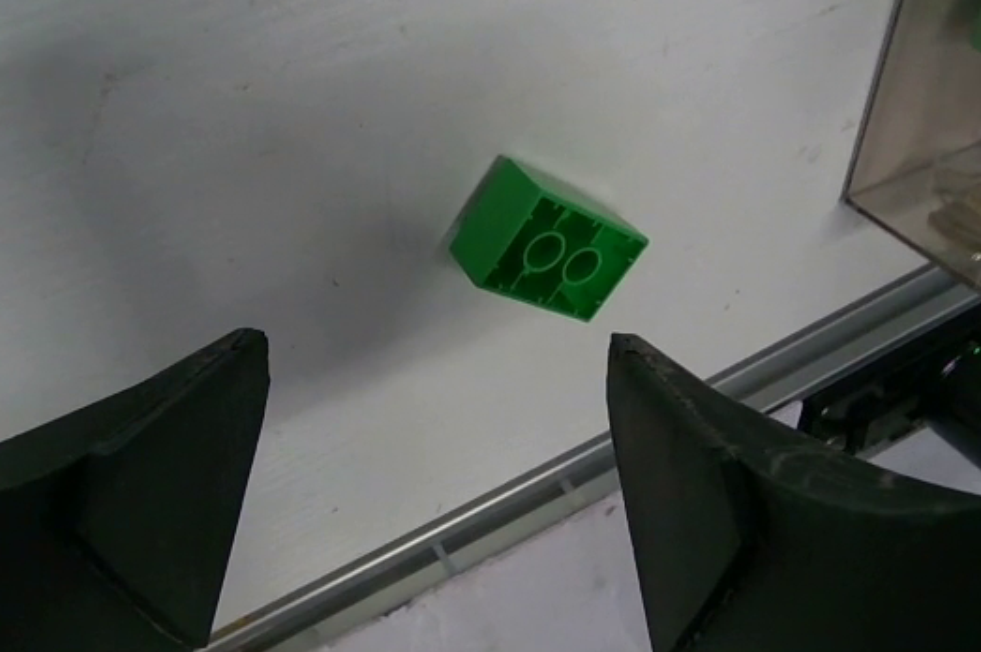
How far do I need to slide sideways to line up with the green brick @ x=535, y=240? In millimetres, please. Right 25 millimetres.
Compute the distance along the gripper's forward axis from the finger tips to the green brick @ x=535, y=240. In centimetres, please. 5 centimetres.
